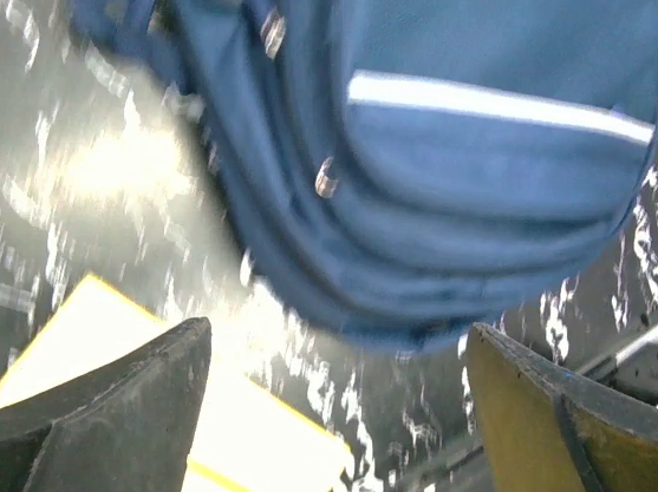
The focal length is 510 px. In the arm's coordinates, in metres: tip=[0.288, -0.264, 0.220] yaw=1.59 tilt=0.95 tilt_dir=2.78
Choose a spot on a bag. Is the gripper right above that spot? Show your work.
Bag: pixel (435, 111)
Where the gripper would land: (191, 292)
Gap right in the picture ~ 0.096 m
Gap up in the picture ~ 0.097 m
Picture right, in the arm's axes = (cos(yaw), sin(yaw)) = (cos(1.59), sin(1.59)) = (-0.019, 1.000)
Picture up, in the arm's axes = (-sin(yaw), cos(yaw)) = (-1.000, -0.019)
Move = gap right * picture right + gap up * picture up = 0.096 * (-0.019, 1.000) + 0.097 * (-1.000, -0.019) = (-0.099, 0.094) m
New position = tip + move = (0.288, -0.264) + (-0.099, 0.094) = (0.189, -0.170) m
Distance to move = sqrt((-0.099)**2 + 0.094**2) = 0.137 m
Lined up (within 0.02 m)? 0.137 >= 0.02, so no
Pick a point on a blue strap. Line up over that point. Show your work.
Blue strap: pixel (115, 30)
Where the gripper would land: (191, 292)
Gap right in the picture ~ -0.046 m
Gap up in the picture ~ 0.156 m
Picture right, in the arm's axes = (cos(yaw), sin(yaw)) = (cos(1.59), sin(1.59)) = (-0.019, 1.000)
Picture up, in the arm's axes = (-sin(yaw), cos(yaw)) = (-1.000, -0.019)
Move = gap right * picture right + gap up * picture up = -0.046 * (-0.019, 1.000) + 0.156 * (-1.000, -0.019) = (-0.155, -0.049) m
New position = tip + move = (0.288, -0.264) + (-0.155, -0.049) = (0.133, -0.313) m
Distance to move = sqrt((-0.155)**2 + (-0.049)**2) = 0.163 m
Lined up to begin with (within 0.02 m)? 0.163 >= 0.02, so no
